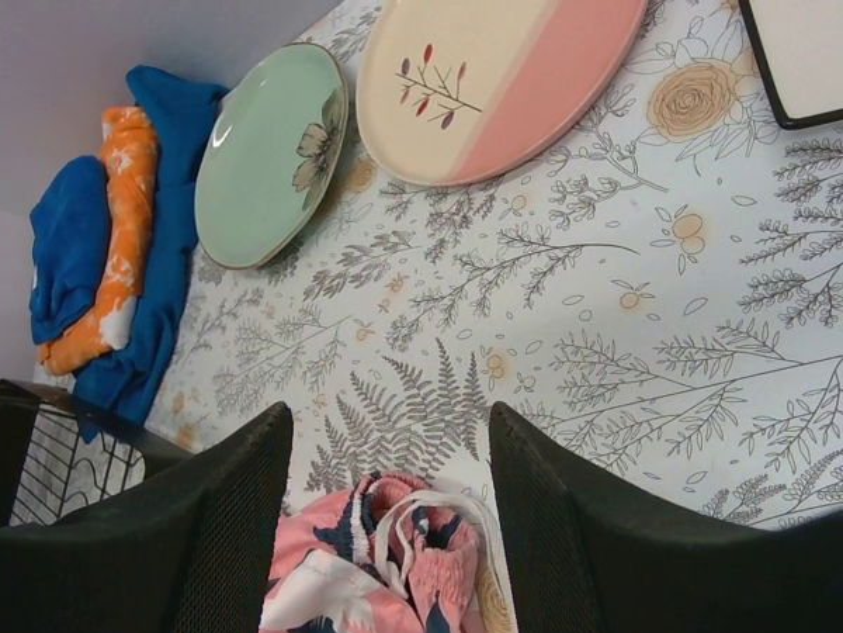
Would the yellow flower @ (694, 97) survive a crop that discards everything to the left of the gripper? yes
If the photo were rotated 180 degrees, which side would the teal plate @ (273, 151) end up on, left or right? right
